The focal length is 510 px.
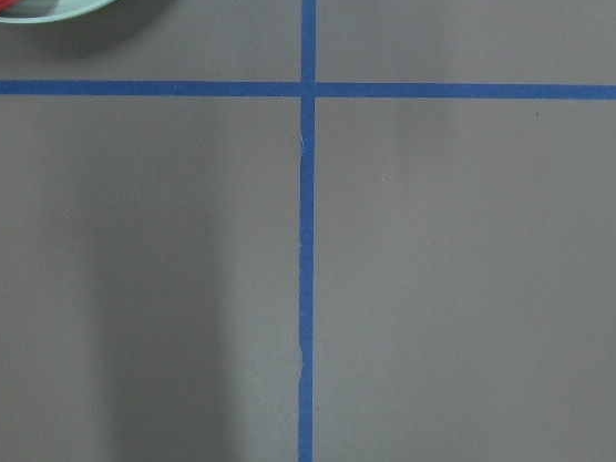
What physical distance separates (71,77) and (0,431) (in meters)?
0.26

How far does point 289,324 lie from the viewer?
372 millimetres

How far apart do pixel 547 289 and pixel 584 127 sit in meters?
0.12

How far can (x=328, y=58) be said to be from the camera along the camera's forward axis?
0.36 m

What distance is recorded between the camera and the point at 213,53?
0.35 m

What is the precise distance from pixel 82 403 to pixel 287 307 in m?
0.16

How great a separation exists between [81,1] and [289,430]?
32.8 cm

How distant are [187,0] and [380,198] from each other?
193 mm

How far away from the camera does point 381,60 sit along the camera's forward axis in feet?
1.17

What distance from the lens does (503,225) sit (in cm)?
36.9

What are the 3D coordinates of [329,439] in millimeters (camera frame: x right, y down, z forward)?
(16, 153, 379)

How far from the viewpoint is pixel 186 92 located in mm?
357

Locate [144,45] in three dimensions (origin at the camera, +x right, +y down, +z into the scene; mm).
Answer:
(-113, -128, 354)

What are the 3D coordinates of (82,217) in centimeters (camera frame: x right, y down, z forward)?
(-15.8, -0.9, 36.3)

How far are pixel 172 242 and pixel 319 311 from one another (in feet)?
0.38

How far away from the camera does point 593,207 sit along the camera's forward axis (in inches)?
14.51

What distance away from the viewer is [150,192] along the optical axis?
362 millimetres

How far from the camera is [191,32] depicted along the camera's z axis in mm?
354

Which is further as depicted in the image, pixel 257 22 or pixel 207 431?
pixel 207 431
